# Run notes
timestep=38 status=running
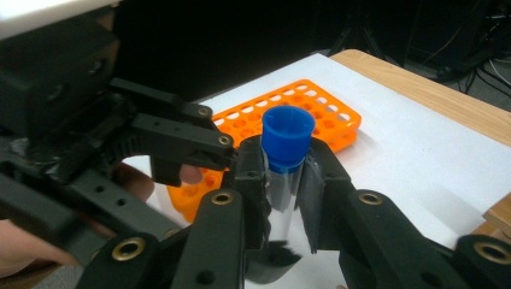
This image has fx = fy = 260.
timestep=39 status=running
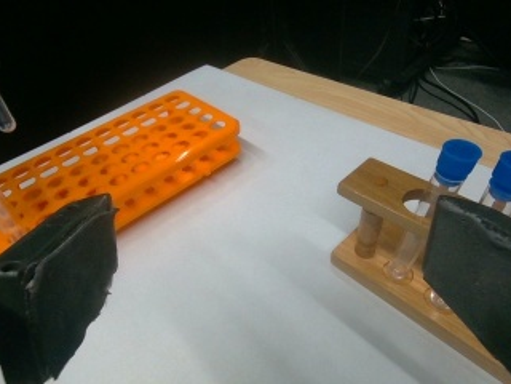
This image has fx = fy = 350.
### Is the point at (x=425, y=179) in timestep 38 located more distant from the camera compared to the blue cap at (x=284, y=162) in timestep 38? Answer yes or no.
Yes.

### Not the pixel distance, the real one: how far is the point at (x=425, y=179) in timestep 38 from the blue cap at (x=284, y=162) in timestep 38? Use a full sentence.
The actual distance between the point at (x=425, y=179) in timestep 38 and the blue cap at (x=284, y=162) in timestep 38 is close to 11.8 in.

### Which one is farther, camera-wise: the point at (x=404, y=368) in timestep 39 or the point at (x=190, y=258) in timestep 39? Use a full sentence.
Of the point at (x=404, y=368) in timestep 39 and the point at (x=190, y=258) in timestep 39, the more remote from the camera is the point at (x=190, y=258) in timestep 39.

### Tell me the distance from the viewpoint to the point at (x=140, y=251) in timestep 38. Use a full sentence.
From the lens, the point at (x=140, y=251) in timestep 38 is about 2.1 in away.

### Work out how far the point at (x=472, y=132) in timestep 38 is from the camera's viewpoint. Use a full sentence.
The scene depth at the point at (x=472, y=132) in timestep 38 is 13.5 in.

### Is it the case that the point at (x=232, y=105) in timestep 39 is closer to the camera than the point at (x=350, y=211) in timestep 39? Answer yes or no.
No.

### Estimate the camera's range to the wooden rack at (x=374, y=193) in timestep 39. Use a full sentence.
Looking through the camera, the wooden rack at (x=374, y=193) in timestep 39 is about 8.2 in away.

